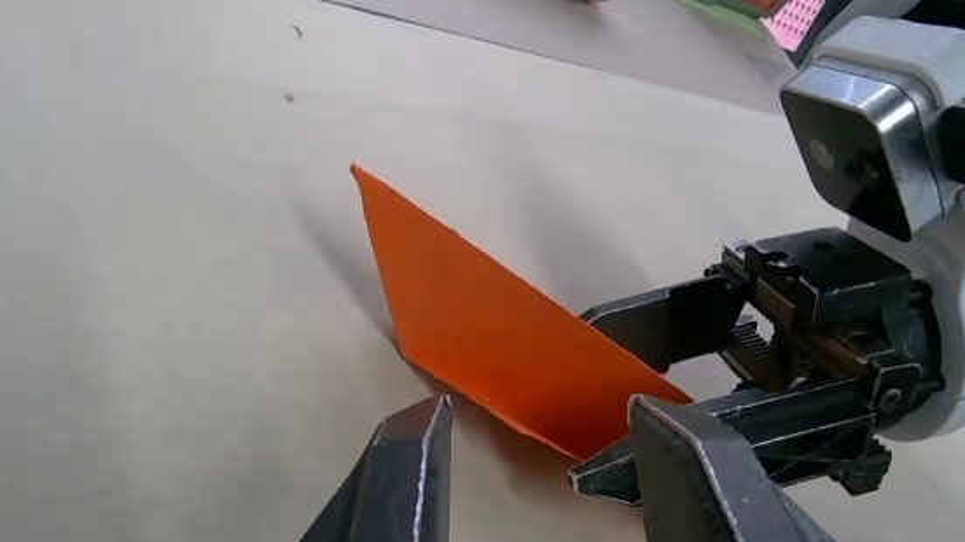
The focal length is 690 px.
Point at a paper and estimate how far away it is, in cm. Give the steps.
Position in the image: (476, 326)
Edges: (450, 385), (523, 280)
Apparent span = sqrt((523 - 450)**2 + (385 - 280)**2) = 128 px
Actual span ~ 3.7 cm
Depth = focal length * actual span / apparent span = 690 * 3.7 / 128 = 19.9 cm
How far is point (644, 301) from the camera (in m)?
0.218
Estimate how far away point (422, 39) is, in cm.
31.5
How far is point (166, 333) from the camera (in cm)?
16.2
